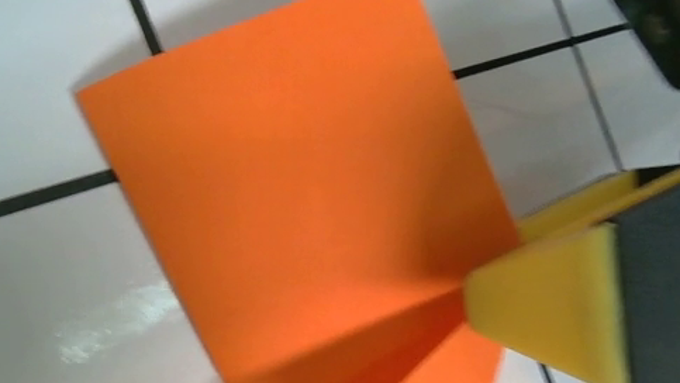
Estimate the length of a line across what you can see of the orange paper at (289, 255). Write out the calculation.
True size ~ 9.4 cm
Edge pixels: (180, 300), (491, 174)
Apparent size = sqrt((491 - 180)**2 + (300 - 174)**2) = 336 px
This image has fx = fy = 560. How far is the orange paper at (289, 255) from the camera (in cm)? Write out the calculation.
Distance = focal length * true size / apparent size = 560 * 9.4 / 336 = 15.7 cm
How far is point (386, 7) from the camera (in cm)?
15.3
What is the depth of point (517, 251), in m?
0.13
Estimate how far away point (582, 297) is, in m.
0.12
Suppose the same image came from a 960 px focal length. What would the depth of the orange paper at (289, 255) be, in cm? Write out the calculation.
Distance = focal length * true size / apparent size = 960 * 9.4 / 336 = 26.9 cm
